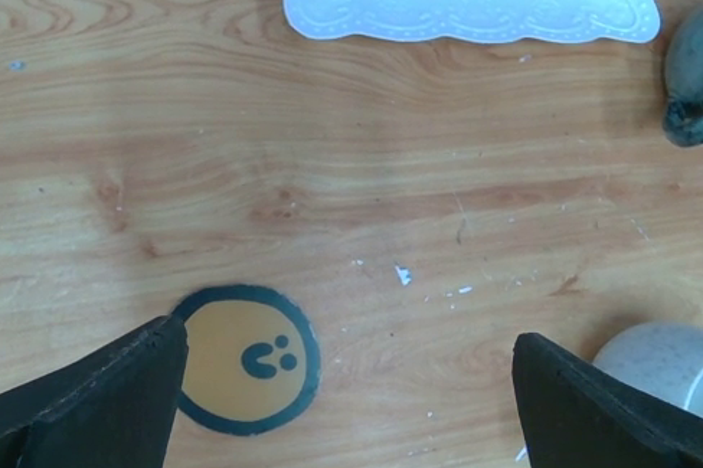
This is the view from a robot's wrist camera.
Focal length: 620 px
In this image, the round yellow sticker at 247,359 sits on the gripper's left.
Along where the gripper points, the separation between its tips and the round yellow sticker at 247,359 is 9.7 centimeters.
